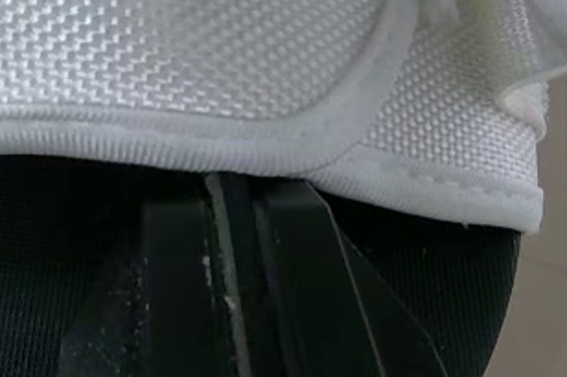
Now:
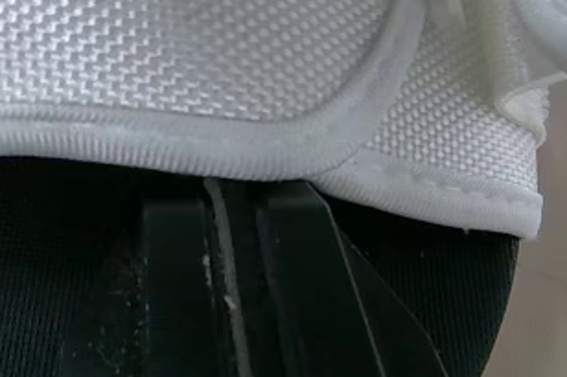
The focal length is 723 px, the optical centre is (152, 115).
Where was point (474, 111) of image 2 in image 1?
[471, 106]
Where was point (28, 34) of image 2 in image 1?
[24, 34]
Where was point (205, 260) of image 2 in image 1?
on the gripper
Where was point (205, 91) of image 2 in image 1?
[201, 89]
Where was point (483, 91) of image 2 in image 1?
[480, 85]
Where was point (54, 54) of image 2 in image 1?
[51, 53]
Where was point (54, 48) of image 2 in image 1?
[50, 48]
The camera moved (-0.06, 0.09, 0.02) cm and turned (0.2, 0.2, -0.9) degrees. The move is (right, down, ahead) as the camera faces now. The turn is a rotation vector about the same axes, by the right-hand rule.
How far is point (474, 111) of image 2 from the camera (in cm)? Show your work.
Match in image 1: (471, 106)
Lens distortion: small
Corrected for the turn = (471, 106) rotated by (-0.2, -0.2, 0.9) degrees = (468, 114)
Disparity in x = 468 - 474 = -6 px, too small to triangulate
Depth by eye ≈ 10.0 cm
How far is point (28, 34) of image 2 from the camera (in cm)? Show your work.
Match in image 1: (24, 34)
Lens distortion: small
Corrected for the turn = (24, 34) rotated by (-0.2, -0.2, 0.9) degrees = (23, 34)
Disparity in x = 23 - 28 = -5 px, too small to triangulate
Depth by eye ≈ 7.5 cm
